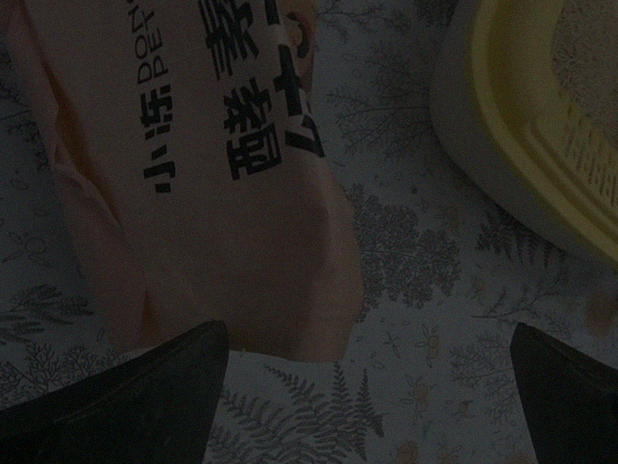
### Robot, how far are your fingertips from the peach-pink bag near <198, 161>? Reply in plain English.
Measured from the fingertips, the peach-pink bag near <198, 161> is 7.2 cm away.

